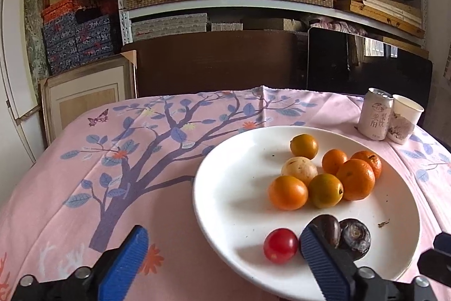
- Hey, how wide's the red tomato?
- about 3.0 centimetres
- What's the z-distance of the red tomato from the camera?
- about 16.0 centimetres
